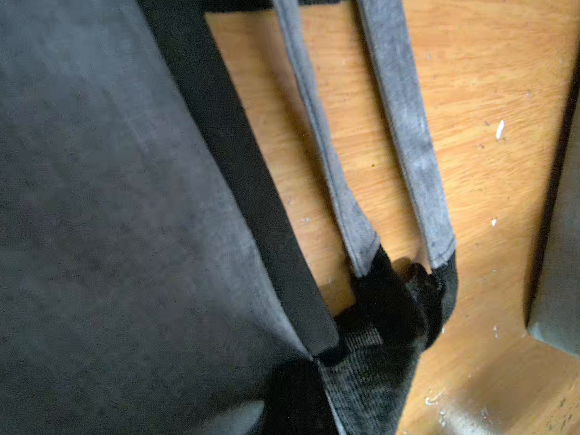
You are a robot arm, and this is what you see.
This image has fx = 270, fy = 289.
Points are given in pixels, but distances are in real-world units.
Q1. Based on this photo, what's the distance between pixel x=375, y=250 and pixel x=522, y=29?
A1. 110 millimeters

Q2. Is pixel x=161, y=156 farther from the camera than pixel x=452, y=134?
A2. no

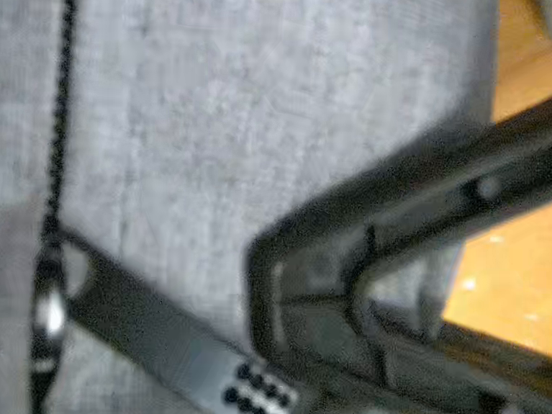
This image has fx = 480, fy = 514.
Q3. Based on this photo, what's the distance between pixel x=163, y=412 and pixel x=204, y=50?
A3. 58 millimeters

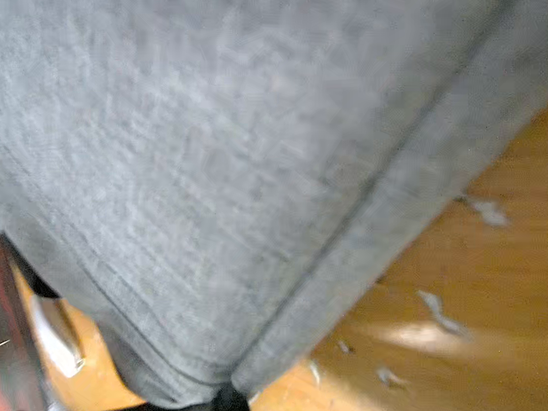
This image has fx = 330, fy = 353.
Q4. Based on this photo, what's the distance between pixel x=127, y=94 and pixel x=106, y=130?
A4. 11 millimeters

